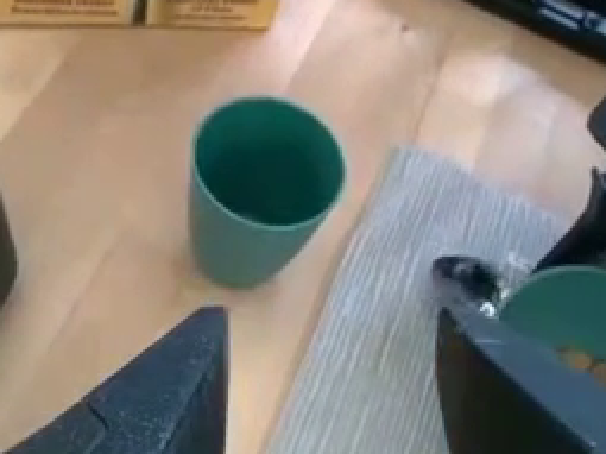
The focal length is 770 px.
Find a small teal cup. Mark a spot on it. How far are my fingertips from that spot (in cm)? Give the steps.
Where the fingertips would meet: pixel (330, 335), depth: about 11.0 cm
Small teal cup: pixel (269, 169), depth: about 43.6 cm
Forward = object depth - fingertip depth = 43.6 - 11.0 = 32.6 cm
Right of the fingertips: about -0.4 cm
Down from the fingertips: about -3.7 cm
Distance = sqrt(forward^2 + right^2 + down^2) = sqrt(32.6^2 + (-0.4)^2 + (-3.7)^2) = 32.8 cm
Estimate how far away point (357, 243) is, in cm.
48.8
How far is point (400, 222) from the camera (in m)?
0.502
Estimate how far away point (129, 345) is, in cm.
42.8
